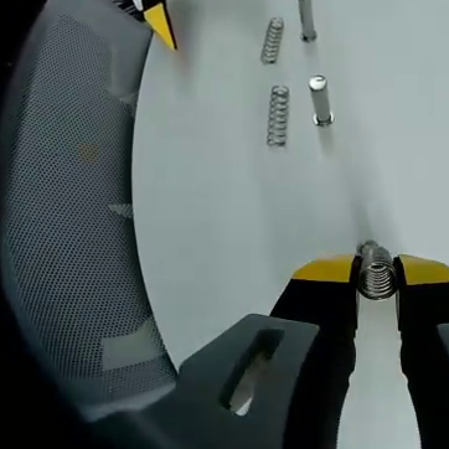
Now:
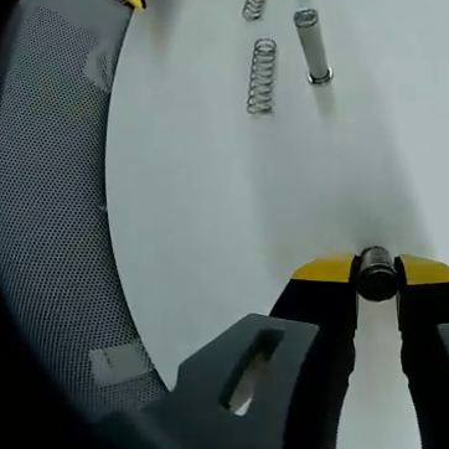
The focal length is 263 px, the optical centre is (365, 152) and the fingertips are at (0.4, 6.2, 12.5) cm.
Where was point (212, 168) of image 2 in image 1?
[235, 186]
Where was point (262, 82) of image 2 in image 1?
[278, 120]
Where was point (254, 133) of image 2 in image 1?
[269, 161]
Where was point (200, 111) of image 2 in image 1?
[224, 139]
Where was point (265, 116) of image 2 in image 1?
[280, 149]
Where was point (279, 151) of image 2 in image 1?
[291, 177]
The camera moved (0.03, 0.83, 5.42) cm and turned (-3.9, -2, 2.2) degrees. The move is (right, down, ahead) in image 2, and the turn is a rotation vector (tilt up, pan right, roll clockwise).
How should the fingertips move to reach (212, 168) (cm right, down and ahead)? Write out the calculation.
Match in image 1: (235, 186)
Lens distortion: too large to triangulate
Depth ≈ 14.6 cm
Right of the camera ≈ -9.7 cm
Down from the camera ≈ 1.0 cm
From the fingertips = (right, down, depth) − fingertips = (-9.7, 1.0, 14.6) − (0.4, 6.2, 12.5) = (-10.1, -5.2, 2.1) cm
Between the fingers? no
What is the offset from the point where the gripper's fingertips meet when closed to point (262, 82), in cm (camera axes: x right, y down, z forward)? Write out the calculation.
Match in image 1: (278, 120)
Lens distortion: too large to triangulate
Depth ≈ 16.6 cm
Right of the camera ≈ -7.1 cm
Down from the camera ≈ -4.8 cm
From the fingertips = (right, down, depth) − fingertips = (-7.1, -4.8, 16.6) − (0.4, 6.2, 12.5) = (-7.5, -11.0, 4.1) cm
Between the fingers? no
